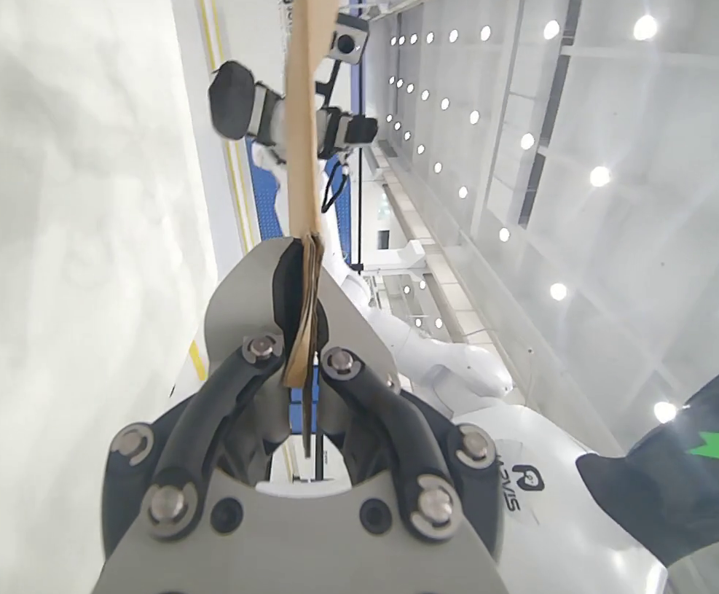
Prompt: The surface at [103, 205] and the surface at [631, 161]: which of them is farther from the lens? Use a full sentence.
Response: From the camera's viewpoint, the farther of the surface at [103, 205] and the surface at [631, 161] is the surface at [631, 161].

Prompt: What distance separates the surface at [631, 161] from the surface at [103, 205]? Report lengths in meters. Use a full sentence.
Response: The segment joining the surface at [631, 161] and the surface at [103, 205] has a length of 4.63 metres.

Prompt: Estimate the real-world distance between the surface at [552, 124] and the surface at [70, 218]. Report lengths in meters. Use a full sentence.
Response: distance from the surface at [552, 124] to the surface at [70, 218] is roughly 5.48 metres

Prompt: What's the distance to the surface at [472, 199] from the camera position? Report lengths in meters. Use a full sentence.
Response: The surface at [472, 199] appears at a camera distance of 6.07 metres.

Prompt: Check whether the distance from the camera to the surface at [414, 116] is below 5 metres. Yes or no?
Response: No

